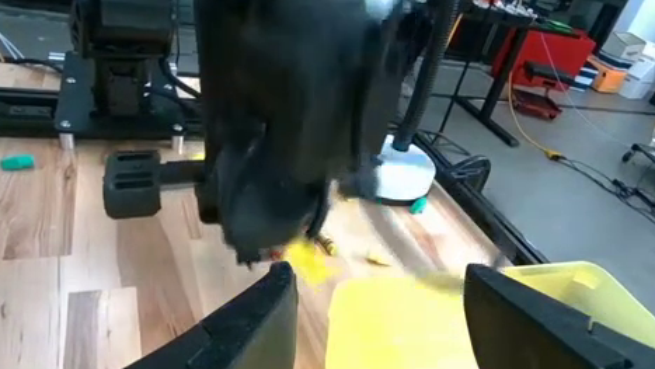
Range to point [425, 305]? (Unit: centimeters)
Somewhere near 33.6 cm.
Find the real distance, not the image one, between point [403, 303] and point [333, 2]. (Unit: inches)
I'd say 8.7 in.
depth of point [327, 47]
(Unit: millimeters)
184 mm from the camera.
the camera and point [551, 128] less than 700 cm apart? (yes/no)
yes
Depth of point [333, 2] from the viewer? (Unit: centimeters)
18.0 cm or so.
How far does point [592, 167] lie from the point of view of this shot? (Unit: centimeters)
Depth: 304.4 cm.
